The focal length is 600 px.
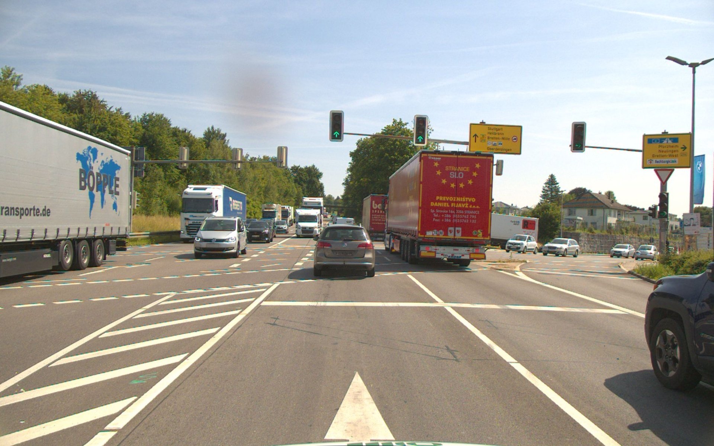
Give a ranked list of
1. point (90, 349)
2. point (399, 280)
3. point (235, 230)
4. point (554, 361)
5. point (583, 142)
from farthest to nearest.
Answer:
point (583, 142), point (235, 230), point (399, 280), point (90, 349), point (554, 361)

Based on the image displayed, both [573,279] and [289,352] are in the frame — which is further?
[573,279]

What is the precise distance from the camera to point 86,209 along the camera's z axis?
1841 centimetres

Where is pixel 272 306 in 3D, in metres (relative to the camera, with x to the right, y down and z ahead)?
(-1.65, 1.52, 10.97)

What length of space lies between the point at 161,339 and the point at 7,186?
822cm

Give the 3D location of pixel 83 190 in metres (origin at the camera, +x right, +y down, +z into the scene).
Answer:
(-8.53, -0.83, 18.30)

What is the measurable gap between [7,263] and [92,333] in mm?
7453

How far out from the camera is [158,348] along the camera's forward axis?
730cm

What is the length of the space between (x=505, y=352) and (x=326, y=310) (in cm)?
398

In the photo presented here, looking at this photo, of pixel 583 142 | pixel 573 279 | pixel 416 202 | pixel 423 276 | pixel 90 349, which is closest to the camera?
pixel 90 349

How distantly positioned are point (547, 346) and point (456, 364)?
68.1 inches

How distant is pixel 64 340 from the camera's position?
7794 mm

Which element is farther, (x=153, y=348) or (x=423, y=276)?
(x=423, y=276)

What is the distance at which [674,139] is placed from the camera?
1074 inches

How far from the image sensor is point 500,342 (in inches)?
316

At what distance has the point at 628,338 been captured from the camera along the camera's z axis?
8592 millimetres

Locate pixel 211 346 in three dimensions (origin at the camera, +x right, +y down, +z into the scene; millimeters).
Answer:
(-1867, 1493, 7399)

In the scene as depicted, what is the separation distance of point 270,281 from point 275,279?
391 millimetres

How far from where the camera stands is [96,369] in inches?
248

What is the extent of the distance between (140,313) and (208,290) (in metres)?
3.24

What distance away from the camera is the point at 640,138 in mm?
27819

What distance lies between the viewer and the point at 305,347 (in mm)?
7382

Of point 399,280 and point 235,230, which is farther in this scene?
point 235,230
